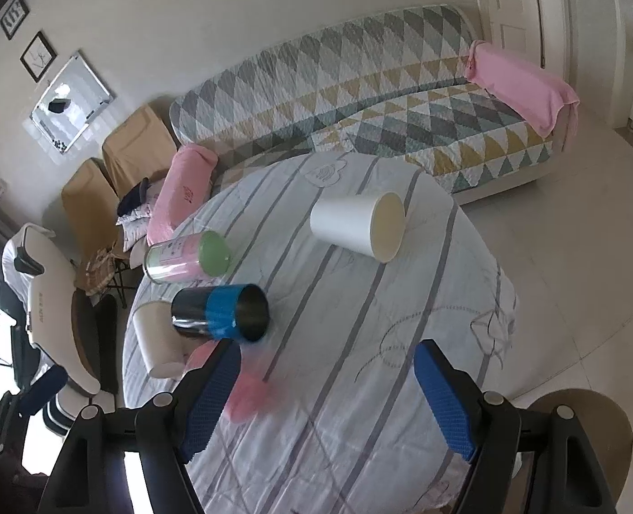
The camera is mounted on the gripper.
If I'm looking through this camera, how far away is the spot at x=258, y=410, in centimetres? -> 25 centimetres
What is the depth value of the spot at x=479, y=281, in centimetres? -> 24 centimetres
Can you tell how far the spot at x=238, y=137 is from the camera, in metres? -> 1.22 metres
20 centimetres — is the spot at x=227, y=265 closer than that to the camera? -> No
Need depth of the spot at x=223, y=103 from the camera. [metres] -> 1.12 metres
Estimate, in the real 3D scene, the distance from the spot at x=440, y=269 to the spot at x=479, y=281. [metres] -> 0.04 metres
